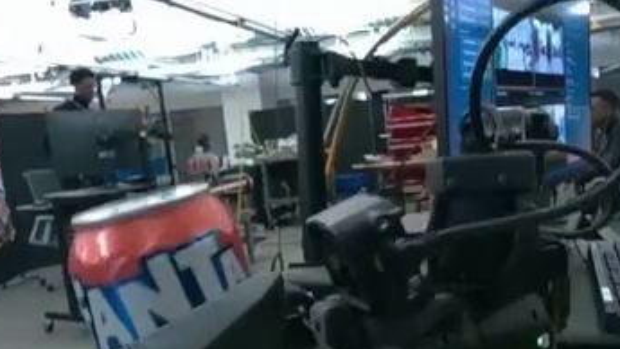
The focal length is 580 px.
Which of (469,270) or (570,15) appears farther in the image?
(570,15)

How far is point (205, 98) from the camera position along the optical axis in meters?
5.608

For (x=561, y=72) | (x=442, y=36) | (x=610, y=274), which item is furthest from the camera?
(x=561, y=72)

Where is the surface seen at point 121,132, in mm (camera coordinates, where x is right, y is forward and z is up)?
(-1225, 4154, 276)

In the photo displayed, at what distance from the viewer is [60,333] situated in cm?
411.1

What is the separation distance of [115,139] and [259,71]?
1854 mm

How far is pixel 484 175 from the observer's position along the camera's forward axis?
0.973 ft

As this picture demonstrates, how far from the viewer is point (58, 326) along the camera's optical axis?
4244mm

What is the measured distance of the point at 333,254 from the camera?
277mm

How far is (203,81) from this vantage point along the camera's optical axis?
5572mm

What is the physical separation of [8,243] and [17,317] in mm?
1254

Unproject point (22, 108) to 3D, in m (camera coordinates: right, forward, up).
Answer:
(-2.478, 5.625, 0.568)

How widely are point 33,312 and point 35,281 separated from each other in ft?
3.345

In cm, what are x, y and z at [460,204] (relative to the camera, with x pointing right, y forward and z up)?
(8.1, 30.2, -1.6)

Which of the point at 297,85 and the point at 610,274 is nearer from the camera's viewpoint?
the point at 610,274

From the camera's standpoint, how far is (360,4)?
5.118 m

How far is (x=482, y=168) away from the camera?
0.974 feet

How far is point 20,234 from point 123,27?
206.8 cm

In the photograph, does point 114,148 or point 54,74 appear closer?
point 114,148

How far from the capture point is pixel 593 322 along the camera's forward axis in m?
0.788

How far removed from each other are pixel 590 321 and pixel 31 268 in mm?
5822

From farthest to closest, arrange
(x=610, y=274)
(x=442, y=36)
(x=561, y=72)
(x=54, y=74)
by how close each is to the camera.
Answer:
1. (x=54, y=74)
2. (x=561, y=72)
3. (x=610, y=274)
4. (x=442, y=36)

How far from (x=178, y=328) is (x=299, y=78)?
97.5 cm
